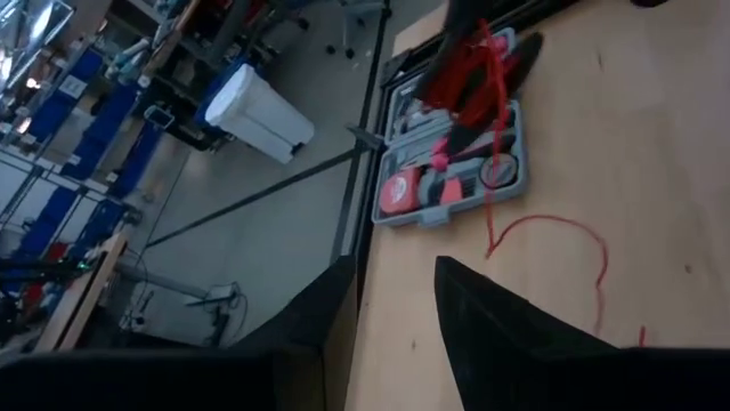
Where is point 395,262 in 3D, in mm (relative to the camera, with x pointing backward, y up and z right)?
(-469, -68, 35)

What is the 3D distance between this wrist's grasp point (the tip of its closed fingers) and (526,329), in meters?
0.049

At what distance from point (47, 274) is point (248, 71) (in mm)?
1759

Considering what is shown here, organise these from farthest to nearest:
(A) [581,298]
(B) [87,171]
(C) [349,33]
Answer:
(B) [87,171]
(C) [349,33]
(A) [581,298]

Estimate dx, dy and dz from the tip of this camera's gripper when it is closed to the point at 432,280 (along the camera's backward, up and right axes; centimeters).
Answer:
(-30.7, -6.2, 6.4)

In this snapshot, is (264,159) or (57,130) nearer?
(264,159)

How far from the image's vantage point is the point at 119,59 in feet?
10.715

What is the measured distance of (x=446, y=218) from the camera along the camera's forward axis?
1.335ft

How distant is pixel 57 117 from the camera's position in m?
4.212

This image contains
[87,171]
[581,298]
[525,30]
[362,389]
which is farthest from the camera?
[87,171]

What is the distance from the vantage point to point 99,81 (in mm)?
4399

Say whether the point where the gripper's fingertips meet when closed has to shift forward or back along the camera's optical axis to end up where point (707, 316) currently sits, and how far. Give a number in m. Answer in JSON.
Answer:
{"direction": "forward", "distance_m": 0.137}

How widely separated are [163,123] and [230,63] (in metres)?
0.913

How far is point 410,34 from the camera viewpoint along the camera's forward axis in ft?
2.303

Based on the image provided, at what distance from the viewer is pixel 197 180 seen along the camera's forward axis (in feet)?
13.605

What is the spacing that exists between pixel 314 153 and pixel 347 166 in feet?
1.497

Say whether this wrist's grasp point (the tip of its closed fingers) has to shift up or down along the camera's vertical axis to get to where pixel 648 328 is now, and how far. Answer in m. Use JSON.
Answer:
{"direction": "down", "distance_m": 0.068}

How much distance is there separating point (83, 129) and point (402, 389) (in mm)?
5374

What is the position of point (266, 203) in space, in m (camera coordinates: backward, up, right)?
(-2.677, 0.035, -0.732)

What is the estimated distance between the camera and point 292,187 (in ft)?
8.221

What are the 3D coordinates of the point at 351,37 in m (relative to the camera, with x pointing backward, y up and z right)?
(-2.979, 1.389, -0.125)

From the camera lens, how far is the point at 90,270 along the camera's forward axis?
2.066 m

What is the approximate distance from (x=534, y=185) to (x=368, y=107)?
79.10 inches

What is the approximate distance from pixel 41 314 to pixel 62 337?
0.839 meters

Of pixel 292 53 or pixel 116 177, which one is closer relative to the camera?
pixel 292 53

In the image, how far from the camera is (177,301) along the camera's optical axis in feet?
9.738

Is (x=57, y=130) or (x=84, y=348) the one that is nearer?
(x=84, y=348)
